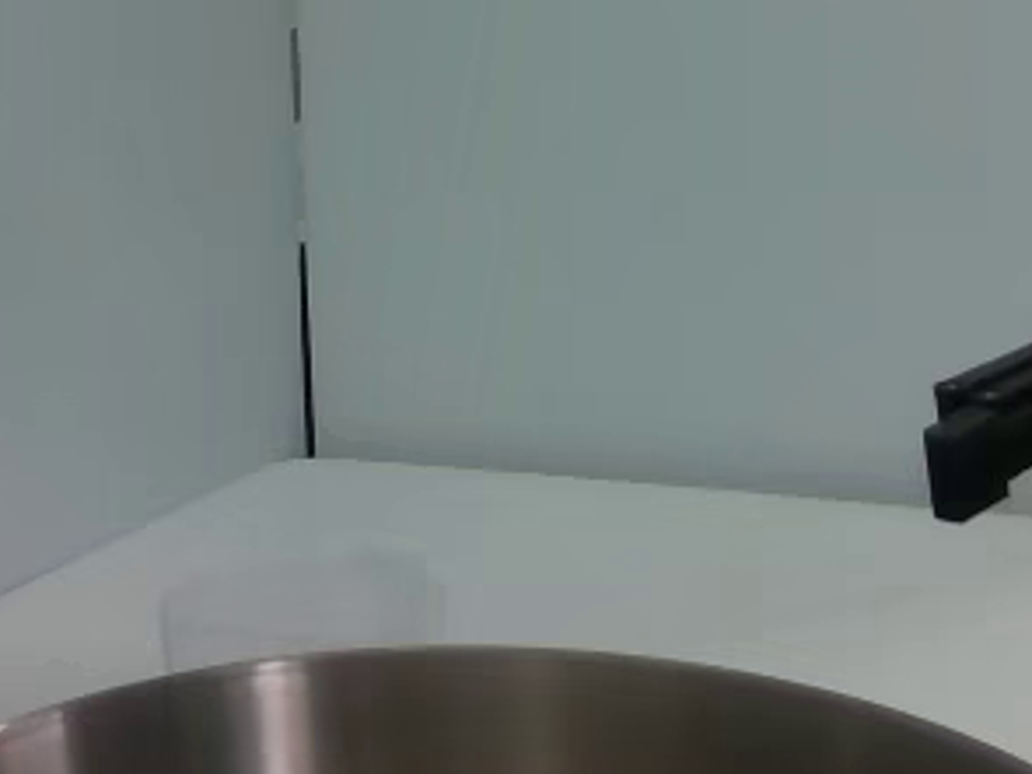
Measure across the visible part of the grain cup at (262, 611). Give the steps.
Real size ≈ 10.6 cm
Edges: (162, 623), (444, 590)
Apparent size = √((444 − 162)² + (623 − 590)²) = 284 px
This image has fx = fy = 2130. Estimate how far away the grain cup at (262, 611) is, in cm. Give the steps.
Depth = focal length × real size / apparent size = 2130 × 10.6 / 284 = 79.5 cm
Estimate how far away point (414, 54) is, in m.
1.003
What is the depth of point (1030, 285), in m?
0.874
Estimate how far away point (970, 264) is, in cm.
88.5
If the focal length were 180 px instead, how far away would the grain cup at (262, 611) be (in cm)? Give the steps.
Depth = focal length × real size / apparent size = 180 × 10.6 / 284 = 6.7 cm
